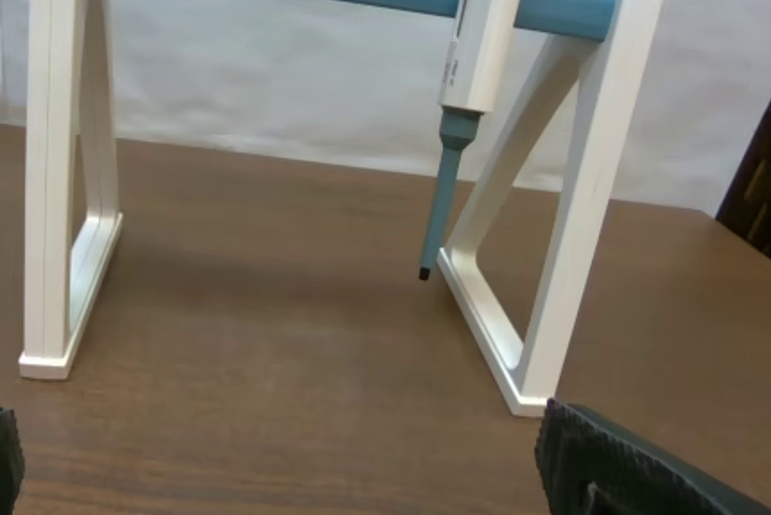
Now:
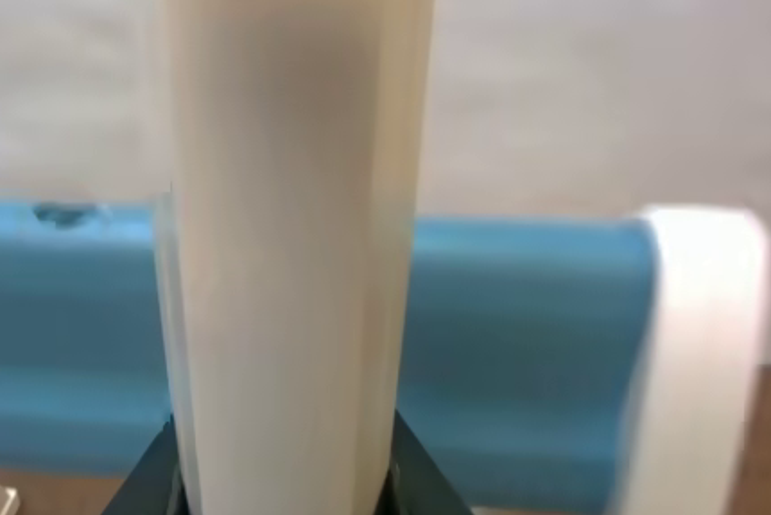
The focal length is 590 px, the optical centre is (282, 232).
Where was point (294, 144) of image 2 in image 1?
out of view
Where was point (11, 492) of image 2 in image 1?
[120, 215]
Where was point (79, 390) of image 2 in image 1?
out of view
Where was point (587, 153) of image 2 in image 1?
hidden
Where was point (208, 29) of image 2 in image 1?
out of view
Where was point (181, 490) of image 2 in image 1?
on the gripper
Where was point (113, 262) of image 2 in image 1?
out of view
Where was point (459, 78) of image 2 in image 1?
out of view
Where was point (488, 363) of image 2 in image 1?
out of view
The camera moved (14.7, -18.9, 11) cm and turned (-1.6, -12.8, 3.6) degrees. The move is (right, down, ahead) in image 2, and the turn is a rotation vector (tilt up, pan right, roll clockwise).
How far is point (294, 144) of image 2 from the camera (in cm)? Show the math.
Same point in image 1: out of view, so can't triangulate
Depth by eye ≈ 5.3 cm
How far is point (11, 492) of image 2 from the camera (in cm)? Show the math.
Same point in image 1: (120, 215)
Lens distortion: small
Corrected for the turn = (120, 215) rotated by (1.6, 12.8, -3.6) degrees = (254, 205)
Parallax in y = 205 - 492 = -287 px
Pixels from centre = 205 - 232 = -27 px
Depth = (focal length × move down - pixels from centre × move ahead) / parallax = (590 × (-18.9) - (-27) × 11) / (-287) = (-11151 - (-297)) / (-287) = -10854 / (-287) = 37.8 cm
